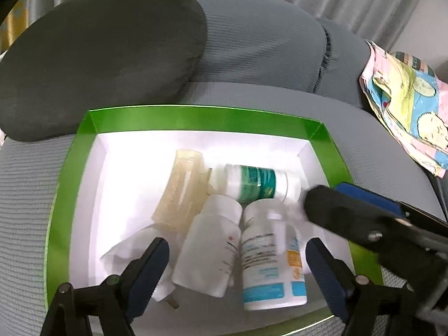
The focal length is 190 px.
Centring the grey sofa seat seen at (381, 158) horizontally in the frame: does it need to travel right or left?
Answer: left
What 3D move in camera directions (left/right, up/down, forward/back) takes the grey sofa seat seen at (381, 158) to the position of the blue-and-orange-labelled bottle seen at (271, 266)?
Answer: left by 0.311 meters, down by 0.126 meters, back by 0.235 meters
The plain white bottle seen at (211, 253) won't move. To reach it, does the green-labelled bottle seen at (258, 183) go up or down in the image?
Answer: down
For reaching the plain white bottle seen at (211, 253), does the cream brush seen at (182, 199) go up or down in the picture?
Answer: down
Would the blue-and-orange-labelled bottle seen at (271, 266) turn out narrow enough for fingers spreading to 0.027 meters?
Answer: nope
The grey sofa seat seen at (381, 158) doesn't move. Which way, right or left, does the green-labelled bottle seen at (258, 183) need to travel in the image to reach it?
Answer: right
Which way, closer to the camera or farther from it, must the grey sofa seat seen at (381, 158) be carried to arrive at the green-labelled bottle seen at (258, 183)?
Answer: closer
